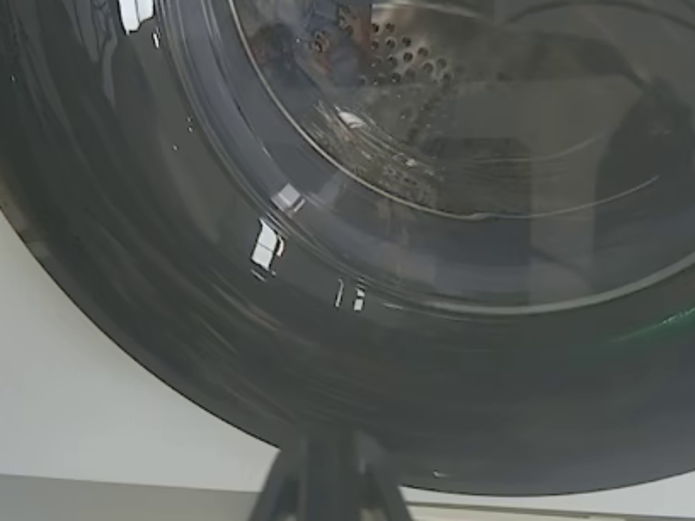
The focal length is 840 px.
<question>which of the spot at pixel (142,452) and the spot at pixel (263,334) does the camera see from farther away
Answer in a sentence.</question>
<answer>Of the two, the spot at pixel (142,452) and the spot at pixel (263,334), the farther is the spot at pixel (142,452).</answer>
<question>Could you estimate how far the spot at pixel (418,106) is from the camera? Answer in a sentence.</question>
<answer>Relative to the camera, the spot at pixel (418,106) sits at a depth of 377 millimeters.</answer>
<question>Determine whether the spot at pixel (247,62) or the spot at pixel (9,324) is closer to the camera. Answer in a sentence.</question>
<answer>For the spot at pixel (247,62) versus the spot at pixel (9,324), closer to the camera is the spot at pixel (247,62).</answer>
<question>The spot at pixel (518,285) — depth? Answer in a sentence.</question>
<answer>The z-distance from the camera to the spot at pixel (518,285) is 386 millimeters.</answer>
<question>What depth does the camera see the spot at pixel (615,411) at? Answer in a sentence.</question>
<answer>Along the camera's viewing axis, the spot at pixel (615,411) is 377 millimeters out.</answer>
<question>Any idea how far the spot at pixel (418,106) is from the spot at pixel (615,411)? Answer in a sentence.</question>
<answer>Taking depth into account, the spot at pixel (418,106) and the spot at pixel (615,411) are 166 millimeters apart.</answer>
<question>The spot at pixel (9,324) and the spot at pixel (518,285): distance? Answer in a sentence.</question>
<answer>The vector from the spot at pixel (9,324) to the spot at pixel (518,285) has a length of 280 millimeters.</answer>
